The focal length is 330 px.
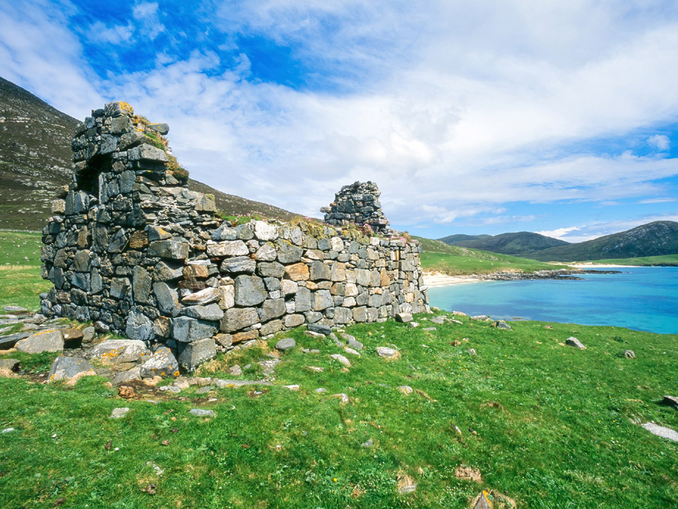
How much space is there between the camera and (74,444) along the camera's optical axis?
5.30m

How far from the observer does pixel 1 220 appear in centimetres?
5871

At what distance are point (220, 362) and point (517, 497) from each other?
772 cm

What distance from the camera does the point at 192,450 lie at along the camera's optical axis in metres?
5.61

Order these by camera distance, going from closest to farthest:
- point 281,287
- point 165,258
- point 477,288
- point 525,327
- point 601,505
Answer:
point 601,505 → point 165,258 → point 281,287 → point 525,327 → point 477,288

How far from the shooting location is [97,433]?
5.63 metres

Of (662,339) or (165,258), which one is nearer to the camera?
(165,258)

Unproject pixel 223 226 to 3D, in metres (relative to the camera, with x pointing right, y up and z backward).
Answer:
(-3.70, 0.90, -10.83)

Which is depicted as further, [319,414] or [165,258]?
[165,258]

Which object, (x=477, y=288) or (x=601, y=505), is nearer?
(x=601, y=505)

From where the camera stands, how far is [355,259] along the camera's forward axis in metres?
15.9

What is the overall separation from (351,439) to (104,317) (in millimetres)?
10097

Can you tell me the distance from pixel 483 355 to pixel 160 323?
39.7 feet

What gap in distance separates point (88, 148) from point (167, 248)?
575 centimetres

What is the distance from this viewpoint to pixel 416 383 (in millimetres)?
9822

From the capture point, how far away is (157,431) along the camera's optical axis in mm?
5969

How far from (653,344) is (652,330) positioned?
15.4 meters

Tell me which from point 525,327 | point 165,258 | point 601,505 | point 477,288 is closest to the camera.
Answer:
point 601,505

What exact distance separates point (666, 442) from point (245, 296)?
12.2 m

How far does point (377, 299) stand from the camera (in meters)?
17.1

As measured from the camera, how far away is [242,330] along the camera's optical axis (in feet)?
35.5

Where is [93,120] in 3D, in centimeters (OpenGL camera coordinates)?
(-864, 471, -1208)

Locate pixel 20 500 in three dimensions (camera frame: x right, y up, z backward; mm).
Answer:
(-3872, -3000, -4206)
